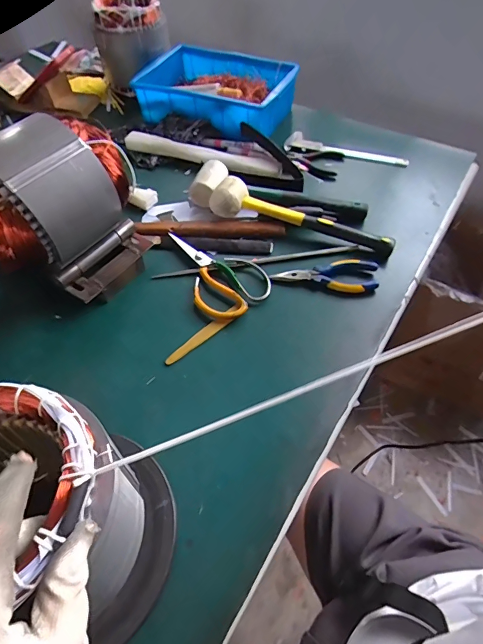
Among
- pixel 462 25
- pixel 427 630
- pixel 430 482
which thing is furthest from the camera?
pixel 430 482

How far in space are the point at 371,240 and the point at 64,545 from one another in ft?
1.762

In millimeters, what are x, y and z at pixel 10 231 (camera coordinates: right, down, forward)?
(-245, -97, 428)

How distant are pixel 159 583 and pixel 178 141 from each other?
707mm

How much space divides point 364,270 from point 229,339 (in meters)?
0.226

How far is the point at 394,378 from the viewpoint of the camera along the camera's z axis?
126.6 centimetres

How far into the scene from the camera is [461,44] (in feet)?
1.826

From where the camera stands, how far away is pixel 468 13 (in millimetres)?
517

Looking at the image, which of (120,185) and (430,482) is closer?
(120,185)

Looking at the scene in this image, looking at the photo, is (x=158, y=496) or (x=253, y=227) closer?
(x=158, y=496)

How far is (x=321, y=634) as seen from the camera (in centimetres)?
44.7

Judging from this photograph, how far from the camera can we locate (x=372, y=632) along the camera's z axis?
1.322 ft

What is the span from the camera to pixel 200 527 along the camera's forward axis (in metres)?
0.382

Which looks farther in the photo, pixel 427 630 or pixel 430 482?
pixel 430 482

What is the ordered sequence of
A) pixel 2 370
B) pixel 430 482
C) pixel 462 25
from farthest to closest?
1. pixel 430 482
2. pixel 462 25
3. pixel 2 370

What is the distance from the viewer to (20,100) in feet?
2.943

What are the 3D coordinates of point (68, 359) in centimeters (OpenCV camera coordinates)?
(-21.1, 4.5, 49.0)

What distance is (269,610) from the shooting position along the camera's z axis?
37.76 inches

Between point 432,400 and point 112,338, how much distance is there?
1.087 m

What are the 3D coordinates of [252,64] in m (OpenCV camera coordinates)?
(0.025, -0.556, 0.855)

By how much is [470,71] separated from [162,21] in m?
0.648

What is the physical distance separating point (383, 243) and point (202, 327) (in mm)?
302

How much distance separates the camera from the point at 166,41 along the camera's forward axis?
0.889 metres
